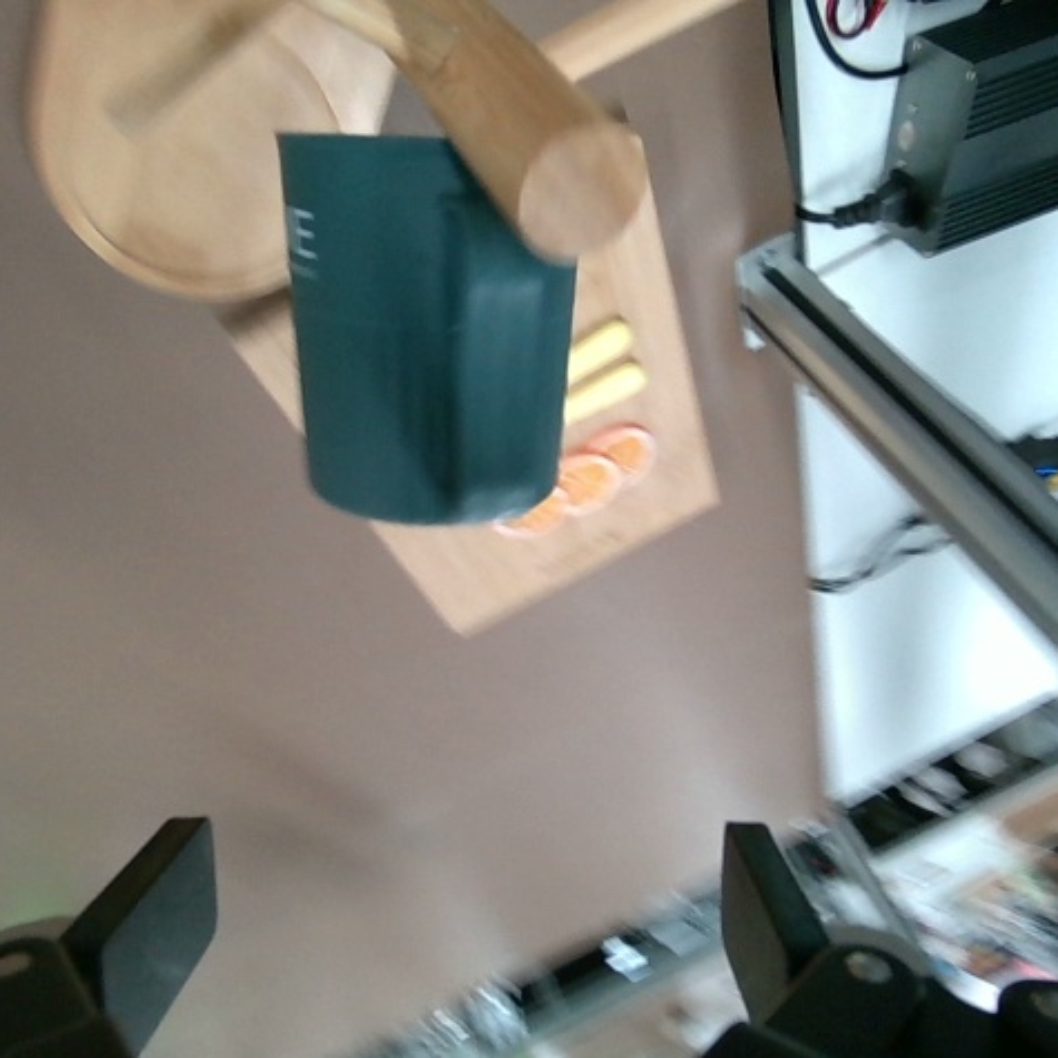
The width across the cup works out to 63 millimetres.
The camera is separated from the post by 143 millimetres.
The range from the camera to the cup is 186 millimetres.
